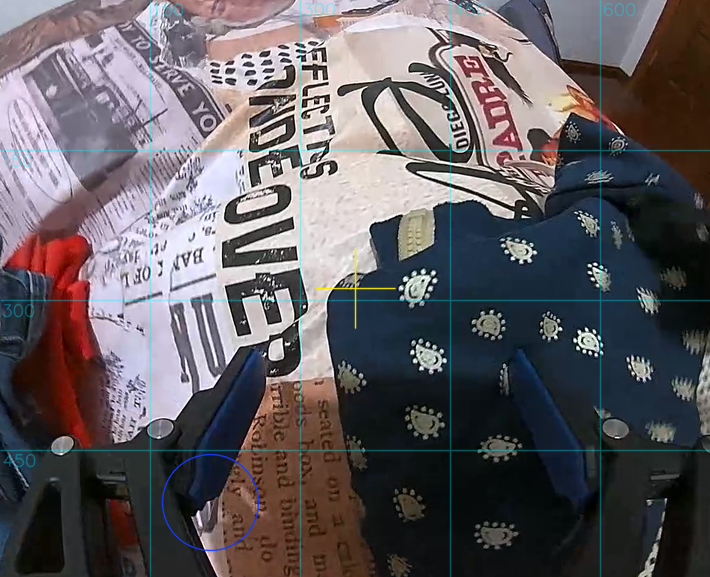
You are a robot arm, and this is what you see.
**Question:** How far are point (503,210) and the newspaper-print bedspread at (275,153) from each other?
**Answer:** About 16.7 cm.

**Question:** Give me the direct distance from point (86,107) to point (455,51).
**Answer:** About 33.2 cm.

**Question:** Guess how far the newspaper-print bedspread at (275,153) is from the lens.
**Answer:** About 26.1 cm.

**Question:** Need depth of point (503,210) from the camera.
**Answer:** About 19.5 cm.

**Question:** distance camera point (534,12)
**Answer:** About 92.3 cm.

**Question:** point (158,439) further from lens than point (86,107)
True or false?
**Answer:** False.

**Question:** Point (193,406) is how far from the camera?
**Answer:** About 8.4 cm.

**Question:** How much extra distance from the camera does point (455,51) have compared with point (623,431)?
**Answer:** About 21.8 cm.

